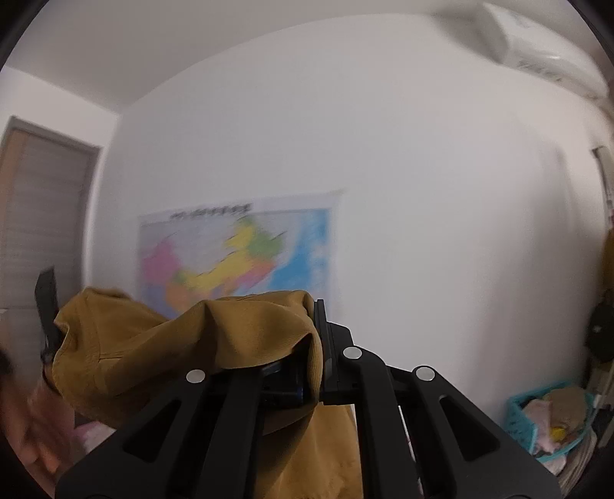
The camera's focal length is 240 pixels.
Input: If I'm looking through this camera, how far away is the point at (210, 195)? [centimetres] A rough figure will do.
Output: about 79 cm
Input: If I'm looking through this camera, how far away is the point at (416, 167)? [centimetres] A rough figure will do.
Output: about 61 cm
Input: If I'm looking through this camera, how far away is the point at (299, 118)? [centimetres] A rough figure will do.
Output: about 73 cm
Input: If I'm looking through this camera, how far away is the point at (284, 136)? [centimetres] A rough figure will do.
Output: about 73 cm
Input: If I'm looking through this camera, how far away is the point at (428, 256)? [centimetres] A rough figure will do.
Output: about 58 cm
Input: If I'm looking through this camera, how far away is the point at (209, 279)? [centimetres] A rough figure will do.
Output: about 75 cm
